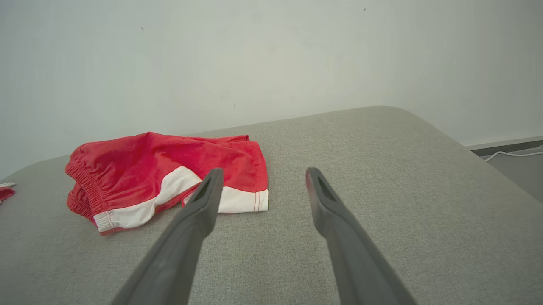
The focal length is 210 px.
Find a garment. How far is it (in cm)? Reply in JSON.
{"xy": [161, 169], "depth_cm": 28.3}
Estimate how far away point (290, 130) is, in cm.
42.8
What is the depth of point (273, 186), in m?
0.293
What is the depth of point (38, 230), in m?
0.286
